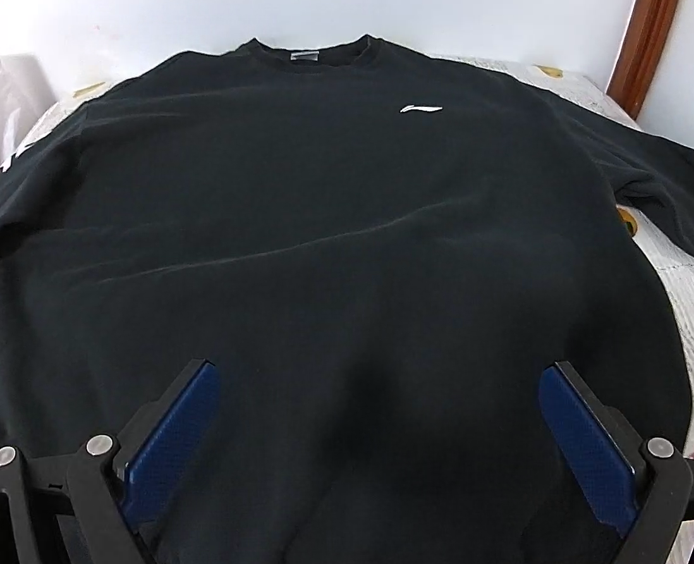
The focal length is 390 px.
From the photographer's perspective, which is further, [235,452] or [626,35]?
[626,35]

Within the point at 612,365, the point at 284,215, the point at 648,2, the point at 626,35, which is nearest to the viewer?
the point at 612,365

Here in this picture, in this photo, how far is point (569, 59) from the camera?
1.646 feet

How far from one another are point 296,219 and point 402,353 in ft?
0.42

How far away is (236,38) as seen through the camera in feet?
1.51

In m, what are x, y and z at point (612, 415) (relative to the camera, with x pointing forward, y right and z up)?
(0.075, 0.063, -0.034)

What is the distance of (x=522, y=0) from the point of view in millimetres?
427

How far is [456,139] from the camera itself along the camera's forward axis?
33.7cm

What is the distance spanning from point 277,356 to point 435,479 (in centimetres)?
10.0

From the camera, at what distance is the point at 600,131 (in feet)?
1.17

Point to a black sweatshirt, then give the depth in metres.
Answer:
(309, 234), 0.265 metres

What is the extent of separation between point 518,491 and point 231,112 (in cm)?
39.5

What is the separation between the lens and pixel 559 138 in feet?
1.01

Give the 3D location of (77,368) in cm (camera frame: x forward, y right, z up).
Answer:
(19.7, -16.8, -5.6)

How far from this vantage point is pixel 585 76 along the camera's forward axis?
52.7 centimetres

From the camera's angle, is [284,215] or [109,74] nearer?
[284,215]

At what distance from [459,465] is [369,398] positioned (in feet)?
0.18

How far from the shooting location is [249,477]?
0.17m
